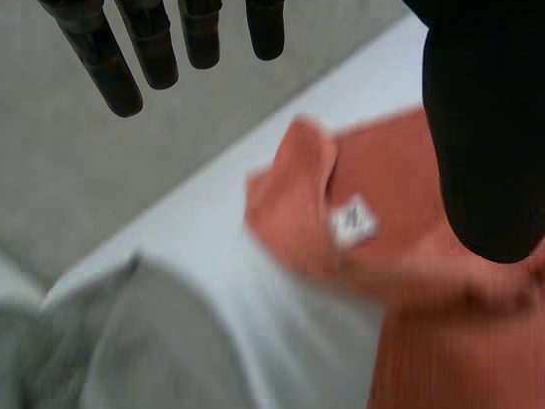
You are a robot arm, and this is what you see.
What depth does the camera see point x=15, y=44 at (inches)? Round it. Roughly 22 inches
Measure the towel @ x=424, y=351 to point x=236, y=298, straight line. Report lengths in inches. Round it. Roughly 7 inches
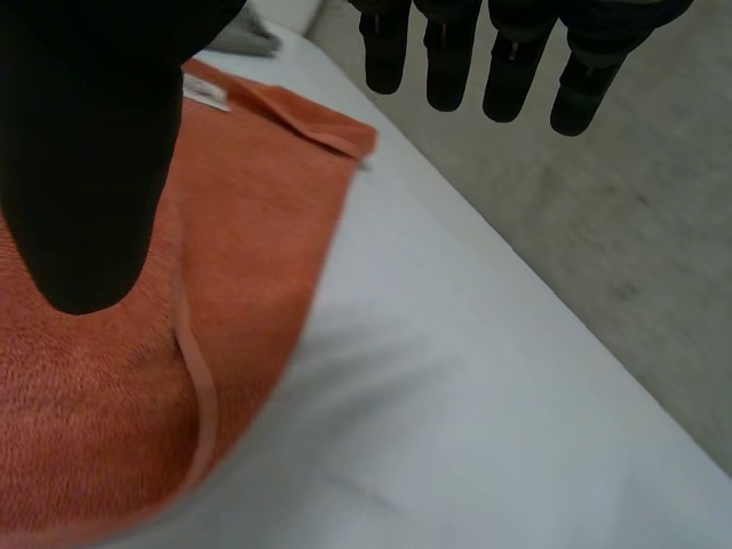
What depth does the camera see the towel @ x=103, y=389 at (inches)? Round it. Roughly 7 inches
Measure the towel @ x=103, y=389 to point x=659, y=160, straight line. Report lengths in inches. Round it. Roughly 25 inches
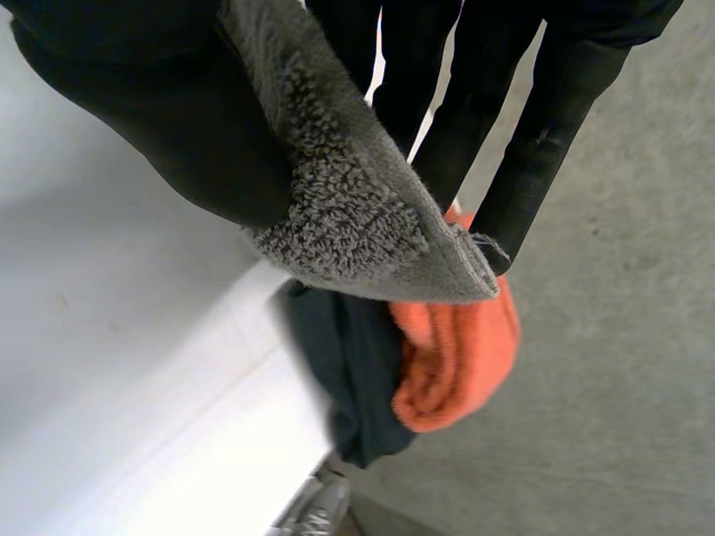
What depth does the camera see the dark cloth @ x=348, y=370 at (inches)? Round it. Roughly 15 inches
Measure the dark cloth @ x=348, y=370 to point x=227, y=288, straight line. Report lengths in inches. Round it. Roughly 5 inches
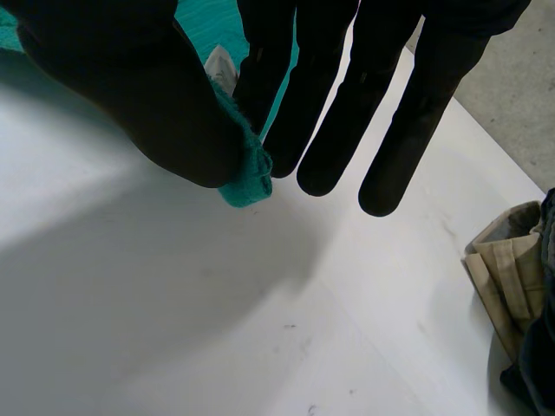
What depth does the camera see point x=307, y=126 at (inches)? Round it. Roughly 5 inches
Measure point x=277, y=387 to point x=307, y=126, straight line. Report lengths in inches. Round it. Roughly 4 inches
